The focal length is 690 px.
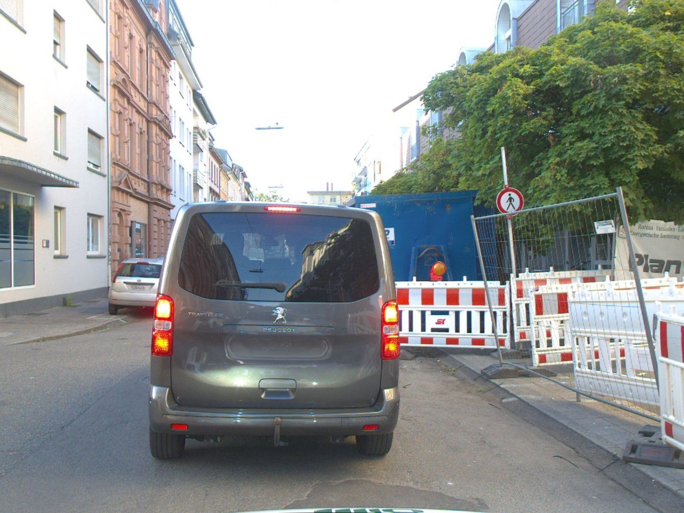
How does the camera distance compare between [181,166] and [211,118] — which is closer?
[181,166]

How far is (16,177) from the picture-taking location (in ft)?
56.2

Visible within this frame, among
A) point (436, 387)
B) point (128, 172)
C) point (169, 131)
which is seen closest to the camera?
point (436, 387)

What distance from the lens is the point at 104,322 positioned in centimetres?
1598

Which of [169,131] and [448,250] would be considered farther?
[169,131]

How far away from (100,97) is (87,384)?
62.8ft

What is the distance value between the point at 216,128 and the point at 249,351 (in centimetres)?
5743

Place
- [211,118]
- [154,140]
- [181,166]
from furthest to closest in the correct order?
[211,118], [181,166], [154,140]

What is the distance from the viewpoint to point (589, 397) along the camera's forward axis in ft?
23.7

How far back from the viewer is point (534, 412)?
692cm

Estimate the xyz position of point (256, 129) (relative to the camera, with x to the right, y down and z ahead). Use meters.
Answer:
(-4.09, -5.78, 32.77)

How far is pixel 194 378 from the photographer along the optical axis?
4.70 metres

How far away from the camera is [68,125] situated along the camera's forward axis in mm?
21322

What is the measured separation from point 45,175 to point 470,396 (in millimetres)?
12550

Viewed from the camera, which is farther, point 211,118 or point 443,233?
point 211,118

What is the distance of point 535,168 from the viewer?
423 inches

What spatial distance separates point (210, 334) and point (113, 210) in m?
23.3

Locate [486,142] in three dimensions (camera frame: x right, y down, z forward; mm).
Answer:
(2280, -1719, 10947)

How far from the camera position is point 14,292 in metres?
17.0

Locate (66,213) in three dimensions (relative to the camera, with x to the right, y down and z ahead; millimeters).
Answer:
(-8537, -1257, 21271)

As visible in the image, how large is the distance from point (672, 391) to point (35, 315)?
16239 mm

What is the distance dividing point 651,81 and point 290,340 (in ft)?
23.6

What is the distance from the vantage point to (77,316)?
1752 cm
